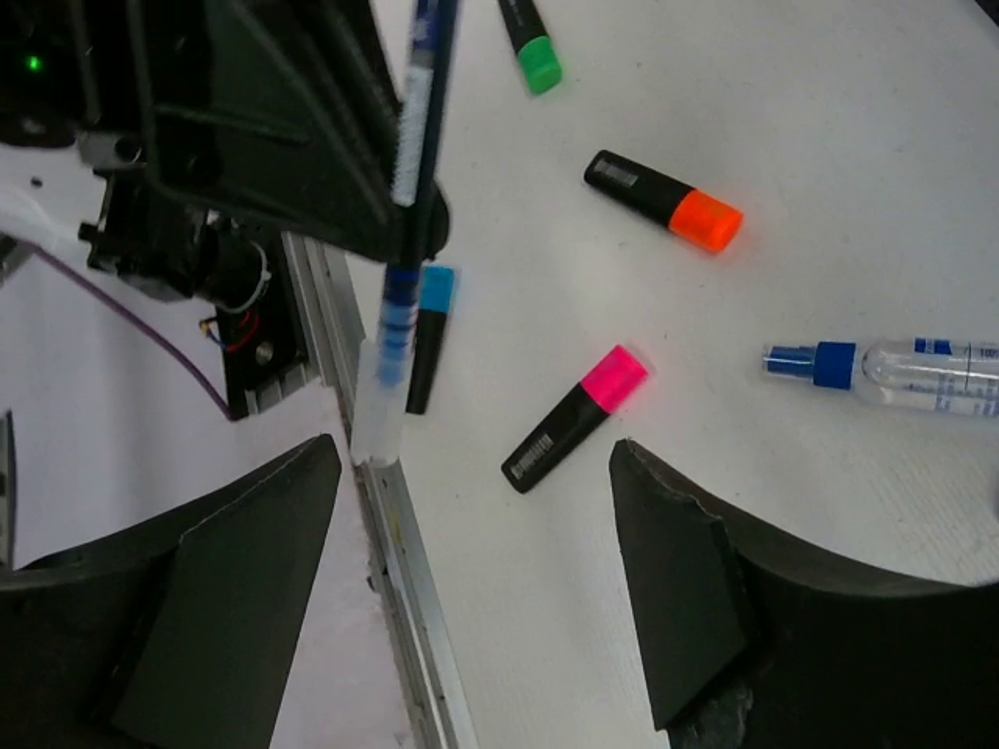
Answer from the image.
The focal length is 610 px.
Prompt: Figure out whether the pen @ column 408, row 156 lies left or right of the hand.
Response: Left.

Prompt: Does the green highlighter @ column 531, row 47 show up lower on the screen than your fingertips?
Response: No.

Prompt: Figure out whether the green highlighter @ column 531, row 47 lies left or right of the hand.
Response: Right.

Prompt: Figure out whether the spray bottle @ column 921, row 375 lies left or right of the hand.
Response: Right.

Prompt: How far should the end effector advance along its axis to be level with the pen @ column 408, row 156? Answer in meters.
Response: 0.044 m.

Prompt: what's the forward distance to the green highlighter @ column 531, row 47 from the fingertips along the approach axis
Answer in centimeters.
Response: 36.9 cm.

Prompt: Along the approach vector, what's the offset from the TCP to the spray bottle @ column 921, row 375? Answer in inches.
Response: 3.4 in.

